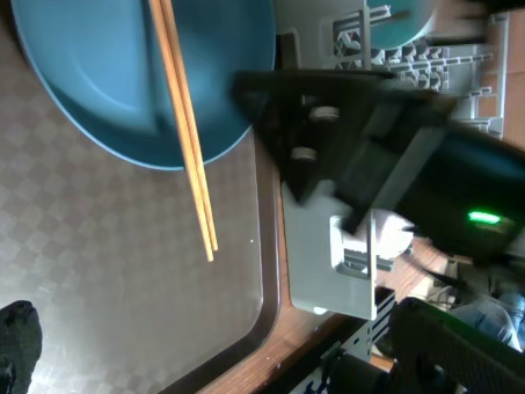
The remaining forward travel before the fingers are even with the light blue bowl at (82, 15) is 20.6 centimetres.
Compared with the fingertips, the light blue bowl at (82, 15) sits off to the side by 8.7 centimetres to the left.
In the camera picture, the vertical way to aim at the light blue bowl at (82, 15) is up.
